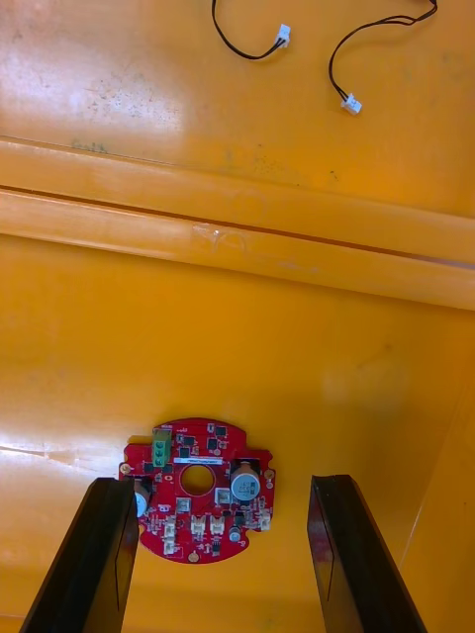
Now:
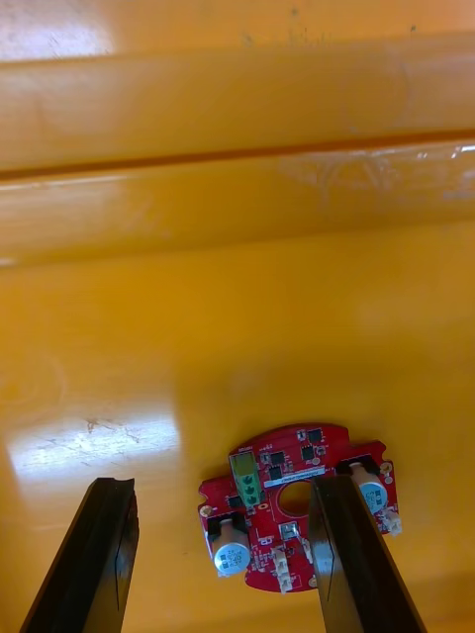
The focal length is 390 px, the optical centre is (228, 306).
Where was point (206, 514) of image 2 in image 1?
[124, 471]
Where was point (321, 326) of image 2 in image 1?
[240, 348]
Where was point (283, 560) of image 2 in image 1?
[171, 525]
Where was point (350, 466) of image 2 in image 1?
[241, 463]
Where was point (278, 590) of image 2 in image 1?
[162, 555]
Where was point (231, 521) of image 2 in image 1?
[141, 482]
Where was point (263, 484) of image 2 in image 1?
[173, 459]
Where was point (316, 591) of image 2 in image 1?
[197, 578]
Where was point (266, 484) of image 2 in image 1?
[175, 460]
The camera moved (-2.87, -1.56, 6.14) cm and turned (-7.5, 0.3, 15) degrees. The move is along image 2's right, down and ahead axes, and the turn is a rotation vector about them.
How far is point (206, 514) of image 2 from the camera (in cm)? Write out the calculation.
In image 1: (124, 471)
Lens distortion: small
Corrected for the turn = (124, 471) rotated by (7.5, -0.3, -15) degrees = (165, 434)
Disparity in y = 434 - 514 = -80 px
Pixels from centre = 434 - 306 = 128 px
Depth = (focal length * move down - pixels from centre * move ahead) / disparity = (390 * (-1.56) - 128 * 6.14) / (-80) = (-608.4 - 785.92) / (-80) = -1394.32 / (-80) = 17.4 cm
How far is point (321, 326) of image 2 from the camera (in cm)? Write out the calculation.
In image 1: (240, 348)
Lens distortion: small
Corrected for the turn = (240, 348) rotated by (7.5, -0.3, -15) degrees = (242, 293)
Disparity in x = 242 - 321 = -79 px
Pixels from centre = 242 - 228 = 14 px
Depth = (focal length * move right - pixels from centre * move ahead) / disparity = (390 * (-2.87) - 14 * 6.14) / (-79) = (-1119.3 - 85.96) / (-79) = -1205.26 / (-79) = 15.3 cm
